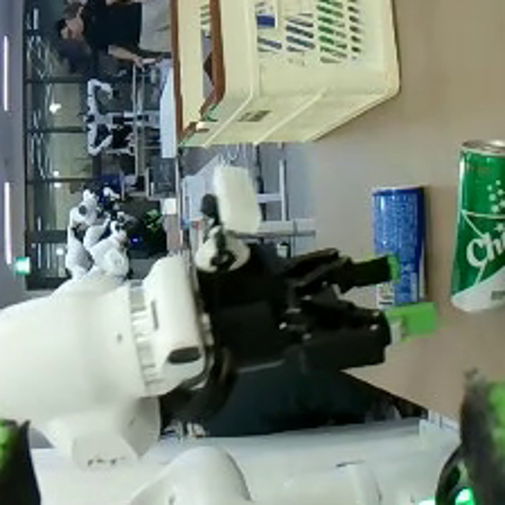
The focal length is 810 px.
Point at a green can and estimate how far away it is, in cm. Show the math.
Position in the image: (494, 165)
Opposite edges: (483, 310), (495, 142)
Apparent size = sqrt((495 - 483)^2 + (310 - 142)^2) = 168 px
Actual size: about 13.7 cm
Depth = focal length * actual size / apparent size = 810 * 13.7 / 168 = 66.1 cm
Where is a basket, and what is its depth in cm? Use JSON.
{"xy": [285, 41], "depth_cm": 84.8}
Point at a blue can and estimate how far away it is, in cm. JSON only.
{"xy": [400, 208], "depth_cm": 81.2}
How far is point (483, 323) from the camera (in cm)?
70.8
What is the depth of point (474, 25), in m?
0.70
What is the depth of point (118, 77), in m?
5.13
